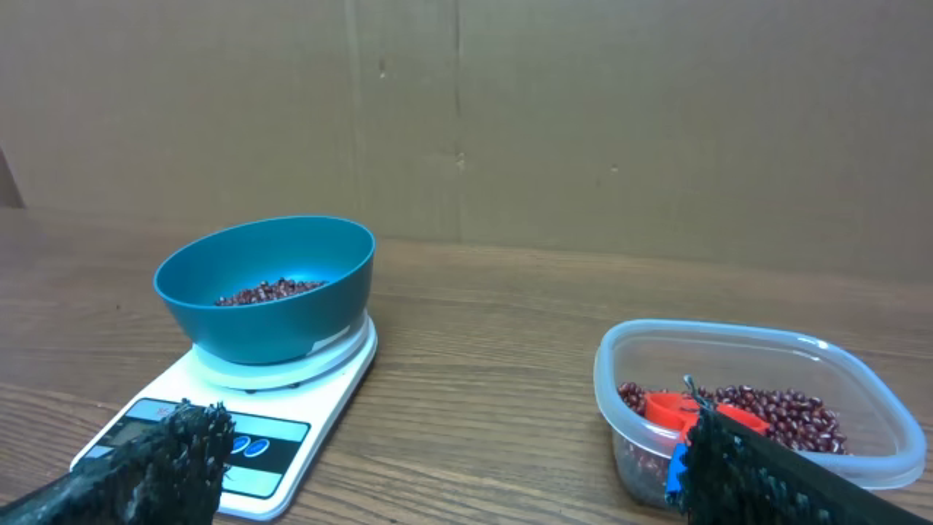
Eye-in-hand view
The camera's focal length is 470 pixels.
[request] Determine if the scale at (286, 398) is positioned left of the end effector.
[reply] Yes
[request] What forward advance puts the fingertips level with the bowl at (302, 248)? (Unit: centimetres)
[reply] 34.6 centimetres
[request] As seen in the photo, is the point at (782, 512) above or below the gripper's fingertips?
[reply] Below
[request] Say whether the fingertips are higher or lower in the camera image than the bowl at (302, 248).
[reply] Lower
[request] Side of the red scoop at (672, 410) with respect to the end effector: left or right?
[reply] Right
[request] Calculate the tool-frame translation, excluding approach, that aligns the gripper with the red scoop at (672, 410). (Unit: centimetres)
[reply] Right by 12.3 centimetres and down by 12.5 centimetres
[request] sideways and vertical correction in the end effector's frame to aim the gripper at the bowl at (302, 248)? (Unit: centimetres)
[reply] Left by 15.7 centimetres and down by 10.8 centimetres
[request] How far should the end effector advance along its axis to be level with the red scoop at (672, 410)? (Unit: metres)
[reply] 0.145 metres
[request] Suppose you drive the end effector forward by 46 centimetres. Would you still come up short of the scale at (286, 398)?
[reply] No
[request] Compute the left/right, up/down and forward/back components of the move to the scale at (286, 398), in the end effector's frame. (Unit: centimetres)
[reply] Left by 12.9 centimetres, down by 16.2 centimetres and forward by 19.6 centimetres
